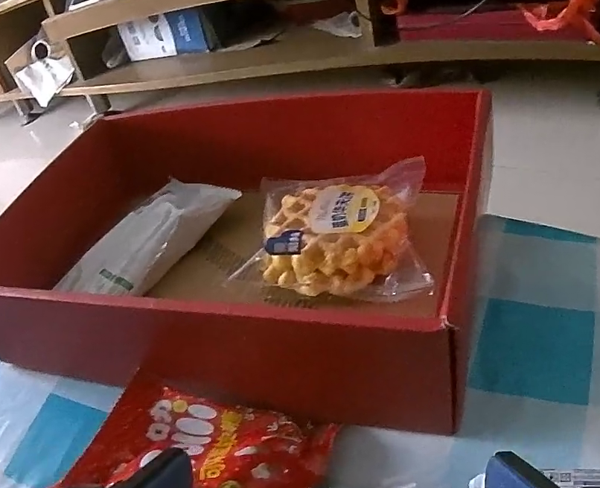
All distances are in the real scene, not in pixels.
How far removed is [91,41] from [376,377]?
1.213m

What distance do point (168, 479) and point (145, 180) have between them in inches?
13.33

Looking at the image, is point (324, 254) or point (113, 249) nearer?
point (324, 254)

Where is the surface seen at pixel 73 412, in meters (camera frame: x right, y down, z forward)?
(-0.125, 0.088, 0.277)

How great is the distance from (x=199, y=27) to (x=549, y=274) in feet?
3.106

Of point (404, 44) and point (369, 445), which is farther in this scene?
point (404, 44)

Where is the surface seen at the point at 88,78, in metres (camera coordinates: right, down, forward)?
(-0.489, -0.395, 1.192)

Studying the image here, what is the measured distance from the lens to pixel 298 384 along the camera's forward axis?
220mm

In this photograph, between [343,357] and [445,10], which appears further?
[445,10]

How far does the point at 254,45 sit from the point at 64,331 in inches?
34.76

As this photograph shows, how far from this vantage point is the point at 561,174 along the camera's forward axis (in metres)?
0.732

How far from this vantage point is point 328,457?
21.7cm

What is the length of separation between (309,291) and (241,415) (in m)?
0.077

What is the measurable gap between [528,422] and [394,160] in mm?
192

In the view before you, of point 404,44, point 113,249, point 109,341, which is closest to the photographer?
point 109,341

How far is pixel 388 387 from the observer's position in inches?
8.02

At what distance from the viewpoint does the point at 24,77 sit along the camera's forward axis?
4.101 feet

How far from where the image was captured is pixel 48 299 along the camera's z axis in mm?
243

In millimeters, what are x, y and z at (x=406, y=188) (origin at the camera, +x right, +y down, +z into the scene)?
(60, -32, 315)

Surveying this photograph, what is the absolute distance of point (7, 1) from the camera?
1.098 meters

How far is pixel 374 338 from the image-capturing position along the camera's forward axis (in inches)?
7.33

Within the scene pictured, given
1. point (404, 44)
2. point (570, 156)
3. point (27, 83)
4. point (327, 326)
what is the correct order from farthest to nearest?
point (27, 83) → point (404, 44) → point (570, 156) → point (327, 326)

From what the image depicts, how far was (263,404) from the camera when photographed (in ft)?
0.782
